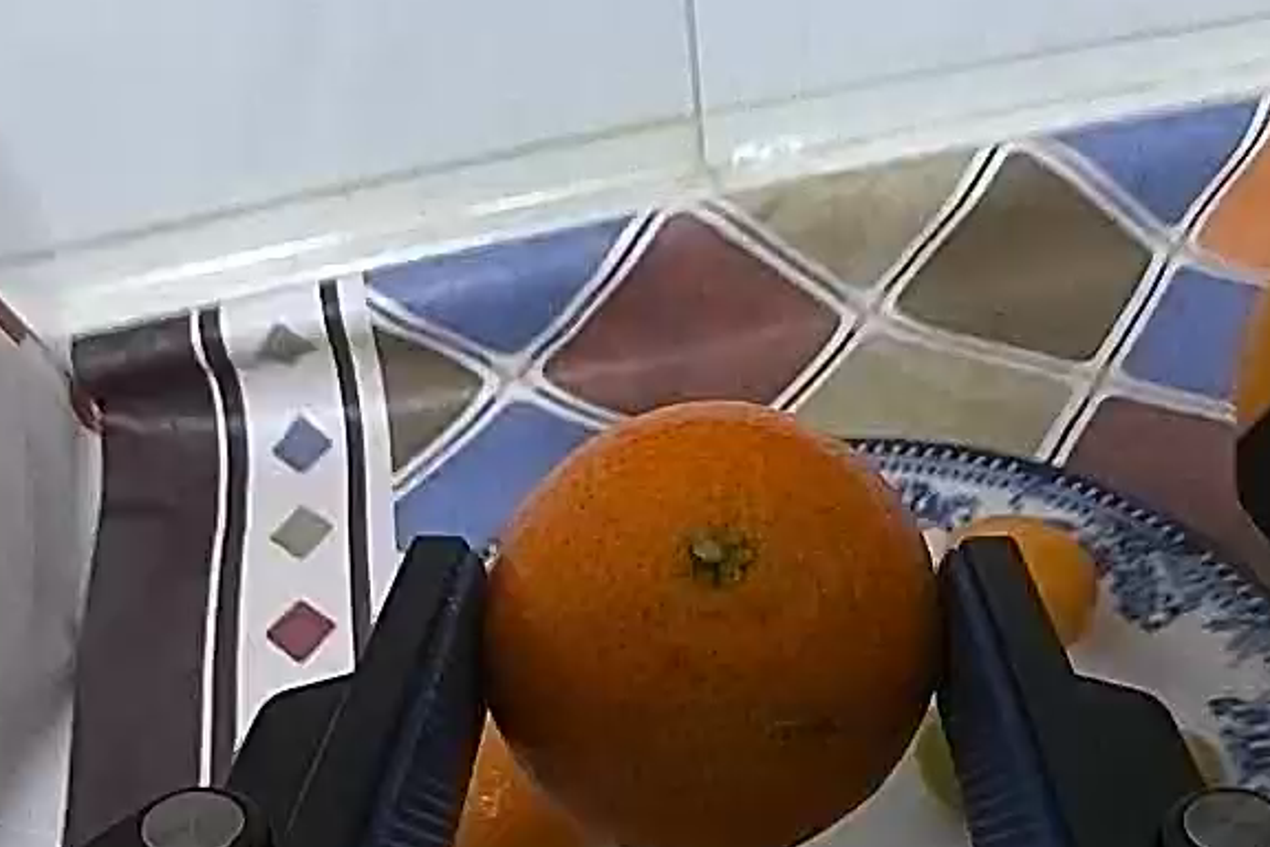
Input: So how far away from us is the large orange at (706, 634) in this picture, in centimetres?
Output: approx. 9.6 cm
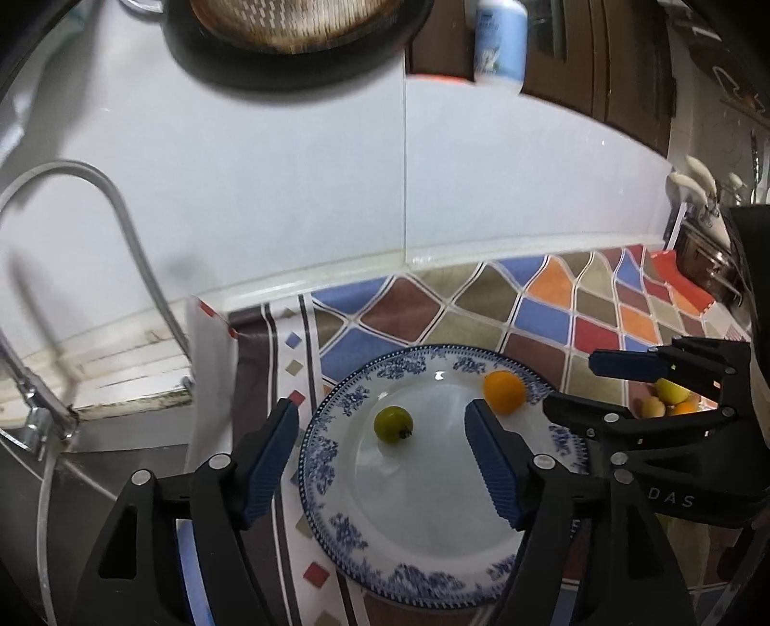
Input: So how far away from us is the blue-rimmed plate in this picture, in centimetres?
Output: approx. 16.5 cm
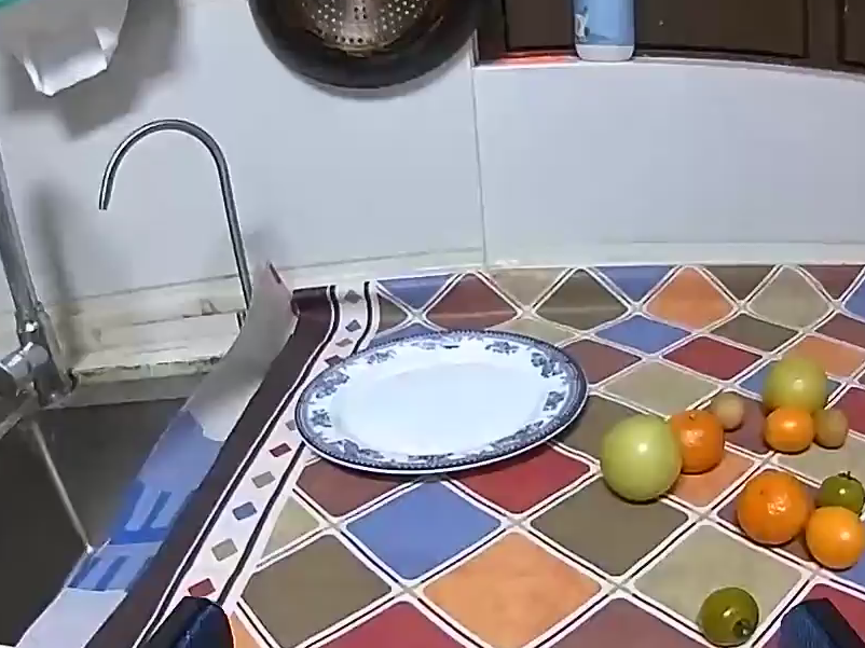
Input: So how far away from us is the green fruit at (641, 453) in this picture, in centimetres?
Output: approx. 37.2 cm
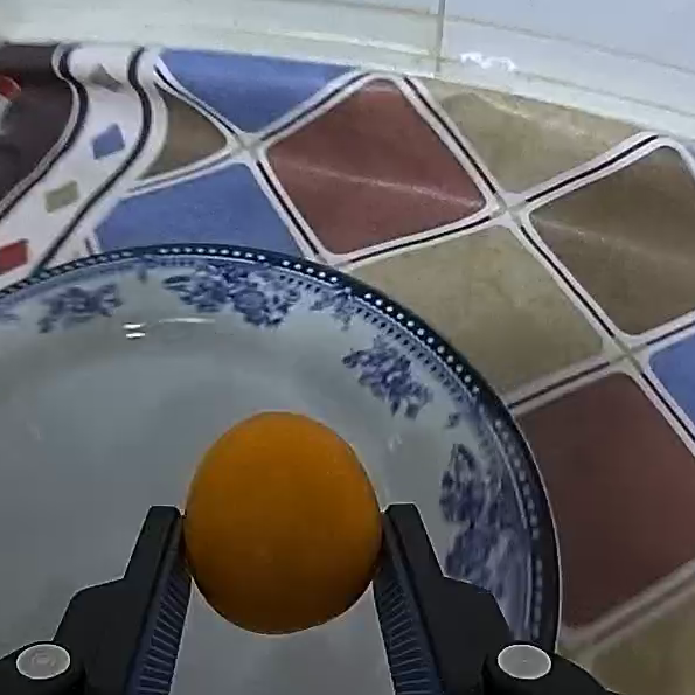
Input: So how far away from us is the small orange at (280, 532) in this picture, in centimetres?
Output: approx. 10.4 cm
